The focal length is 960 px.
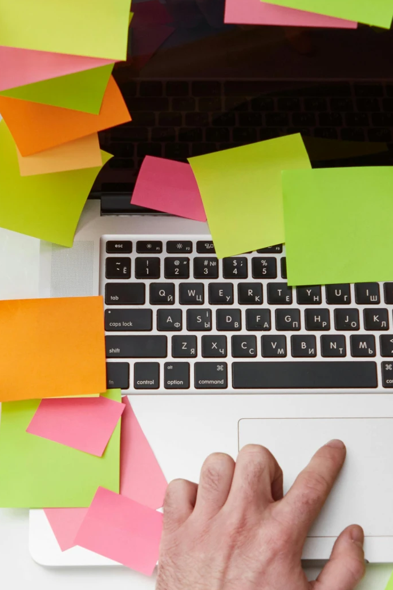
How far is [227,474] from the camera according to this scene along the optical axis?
0.72 meters

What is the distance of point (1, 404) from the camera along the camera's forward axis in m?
0.77

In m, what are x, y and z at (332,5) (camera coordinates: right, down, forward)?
(0.09, -0.20, 0.66)

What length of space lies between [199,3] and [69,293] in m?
0.25

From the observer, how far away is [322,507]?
0.71 metres

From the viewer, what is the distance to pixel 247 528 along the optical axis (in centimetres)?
70

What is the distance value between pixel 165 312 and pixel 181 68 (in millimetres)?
188

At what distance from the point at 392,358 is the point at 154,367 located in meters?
0.19

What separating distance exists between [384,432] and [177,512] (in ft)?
0.55

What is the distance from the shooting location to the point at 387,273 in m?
0.77

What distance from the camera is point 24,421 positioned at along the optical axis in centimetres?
76

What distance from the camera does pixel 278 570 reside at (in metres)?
0.69

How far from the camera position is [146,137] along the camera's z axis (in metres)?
0.77

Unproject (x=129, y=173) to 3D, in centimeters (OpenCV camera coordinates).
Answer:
(-5, -10, 79)

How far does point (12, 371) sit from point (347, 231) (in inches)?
11.3

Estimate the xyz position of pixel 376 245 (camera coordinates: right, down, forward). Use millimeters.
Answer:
(146, -40, 777)

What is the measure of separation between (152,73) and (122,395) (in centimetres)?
24

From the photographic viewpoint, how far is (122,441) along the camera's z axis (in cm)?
74
